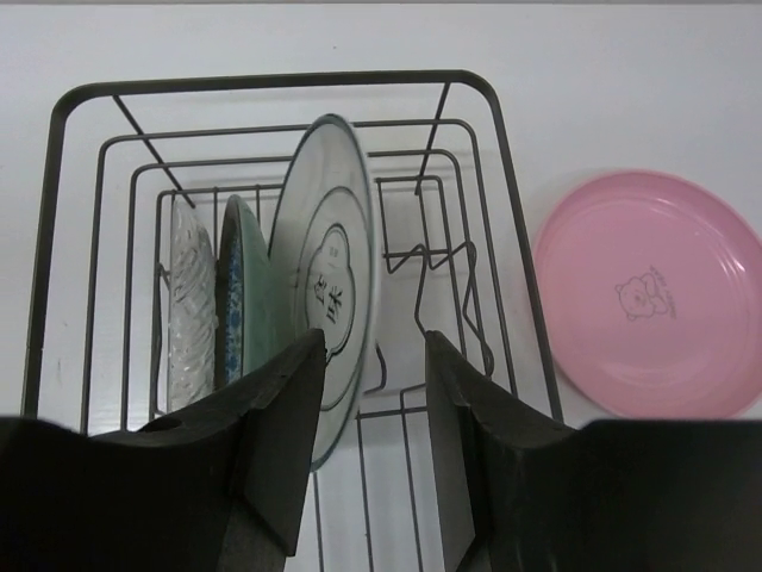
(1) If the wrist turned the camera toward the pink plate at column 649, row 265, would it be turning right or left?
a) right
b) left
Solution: a
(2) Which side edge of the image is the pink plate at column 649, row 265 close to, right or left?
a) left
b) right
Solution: b
